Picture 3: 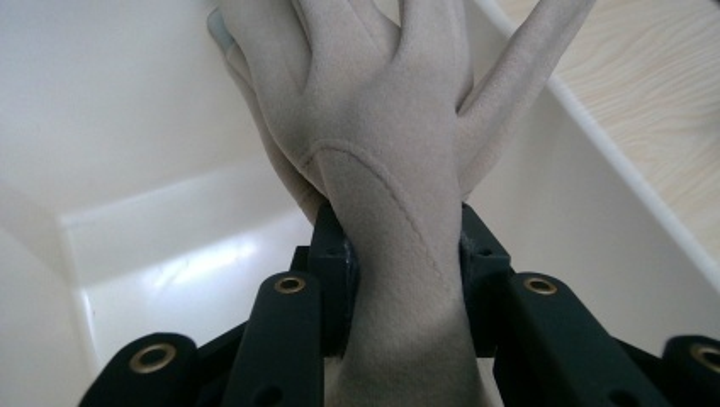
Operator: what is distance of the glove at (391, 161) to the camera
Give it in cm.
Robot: 8.5
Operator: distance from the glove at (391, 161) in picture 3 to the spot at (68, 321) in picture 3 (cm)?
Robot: 21.8
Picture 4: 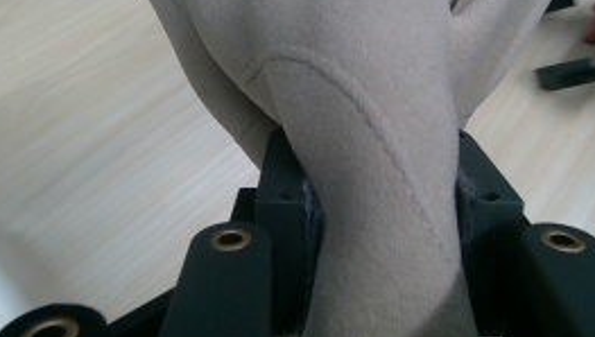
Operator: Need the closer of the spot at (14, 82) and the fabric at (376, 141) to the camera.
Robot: fabric at (376, 141)
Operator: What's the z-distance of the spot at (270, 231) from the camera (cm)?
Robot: 8.0
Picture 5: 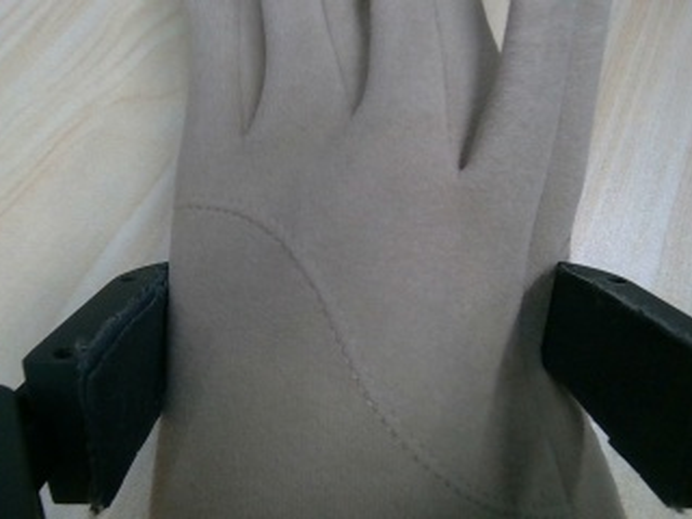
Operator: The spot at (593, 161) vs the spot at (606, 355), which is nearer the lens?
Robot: spot at (606, 355)
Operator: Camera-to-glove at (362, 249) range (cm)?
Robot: 9.5
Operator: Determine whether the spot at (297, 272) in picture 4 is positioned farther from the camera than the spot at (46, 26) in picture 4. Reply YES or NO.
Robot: NO
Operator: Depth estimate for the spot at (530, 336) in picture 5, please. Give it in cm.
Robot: 9.5
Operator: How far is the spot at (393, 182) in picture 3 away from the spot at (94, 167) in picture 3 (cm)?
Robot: 21.0
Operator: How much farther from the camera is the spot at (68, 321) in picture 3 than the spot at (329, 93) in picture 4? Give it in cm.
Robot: 11.9
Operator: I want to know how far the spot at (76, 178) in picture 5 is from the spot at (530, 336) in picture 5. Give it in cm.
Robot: 11.5
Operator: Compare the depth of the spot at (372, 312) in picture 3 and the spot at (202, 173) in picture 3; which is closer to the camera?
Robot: spot at (372, 312) in picture 3
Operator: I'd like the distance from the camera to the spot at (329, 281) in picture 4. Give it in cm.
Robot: 7.9
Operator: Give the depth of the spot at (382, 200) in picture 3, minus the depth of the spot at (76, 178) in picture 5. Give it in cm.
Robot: -3.6
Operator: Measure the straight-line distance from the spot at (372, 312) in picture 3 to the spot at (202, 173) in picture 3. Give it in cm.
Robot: 21.1
